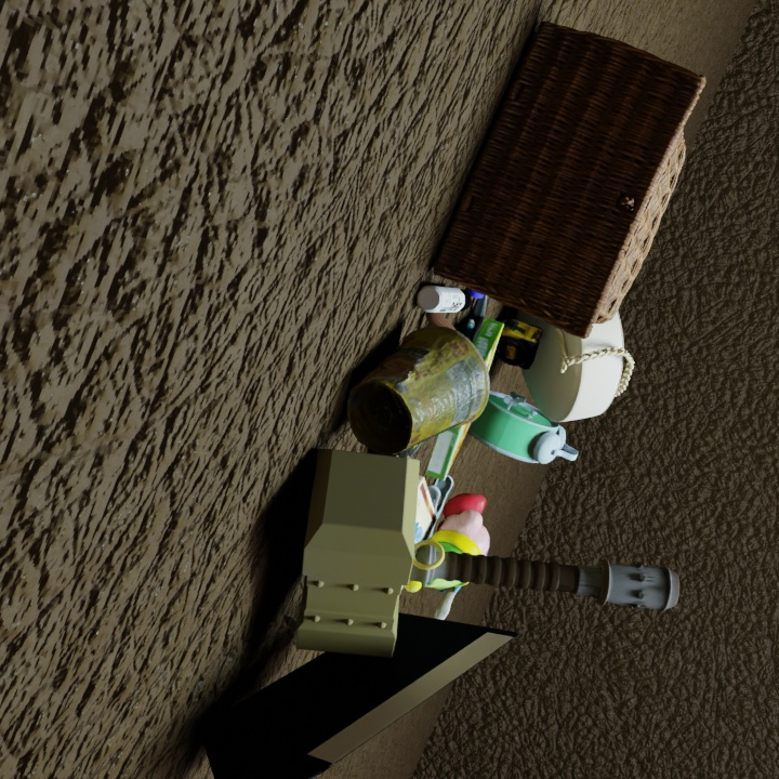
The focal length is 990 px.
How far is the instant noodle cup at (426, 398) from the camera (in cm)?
86.8
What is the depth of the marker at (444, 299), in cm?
95.9
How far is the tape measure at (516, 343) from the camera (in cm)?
131.2
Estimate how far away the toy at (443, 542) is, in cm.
117.5
